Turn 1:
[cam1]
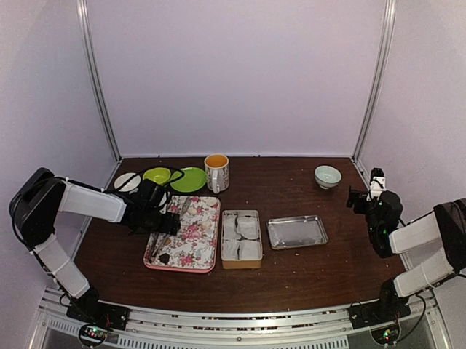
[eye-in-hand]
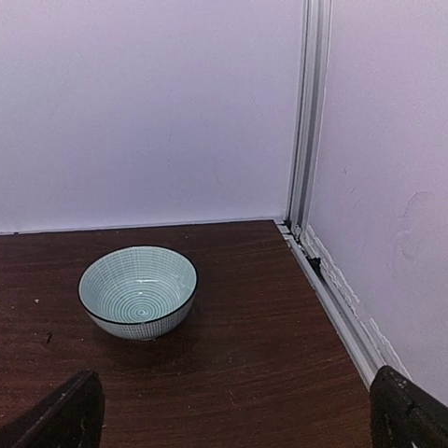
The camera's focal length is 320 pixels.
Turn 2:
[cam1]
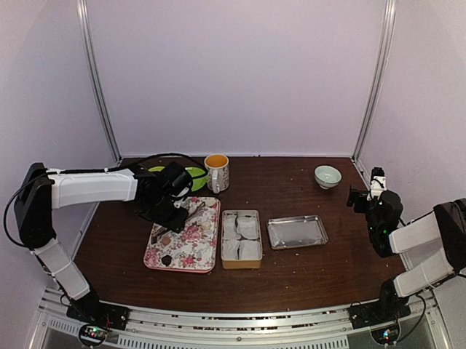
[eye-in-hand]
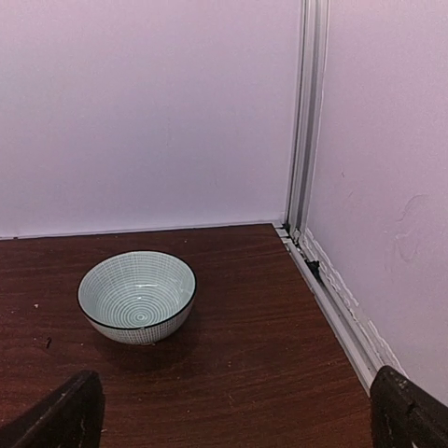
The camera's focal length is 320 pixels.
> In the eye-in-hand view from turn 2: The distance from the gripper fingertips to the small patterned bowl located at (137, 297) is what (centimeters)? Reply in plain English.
23.6 centimeters away.
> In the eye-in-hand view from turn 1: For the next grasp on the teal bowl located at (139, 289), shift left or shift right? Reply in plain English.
The teal bowl located at (139, 289)? left.
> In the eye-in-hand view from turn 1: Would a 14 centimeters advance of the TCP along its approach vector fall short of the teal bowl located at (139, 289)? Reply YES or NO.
YES
